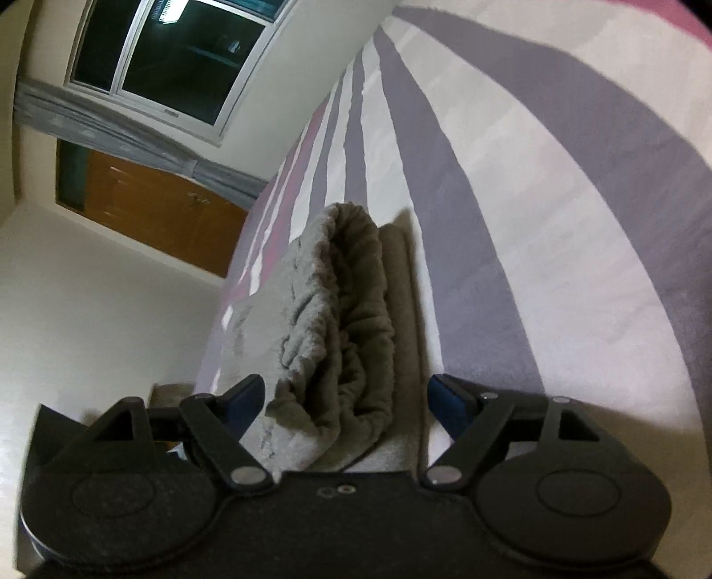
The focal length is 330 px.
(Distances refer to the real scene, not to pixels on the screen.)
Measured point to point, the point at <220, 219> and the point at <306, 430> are 2.56 m apart.
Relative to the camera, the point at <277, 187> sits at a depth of 1.02 m.
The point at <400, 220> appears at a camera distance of 0.24 m.
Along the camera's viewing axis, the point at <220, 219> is 2.38 m out.
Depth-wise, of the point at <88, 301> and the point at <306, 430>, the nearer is the point at <306, 430>.
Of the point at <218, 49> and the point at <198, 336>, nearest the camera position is the point at <218, 49>.
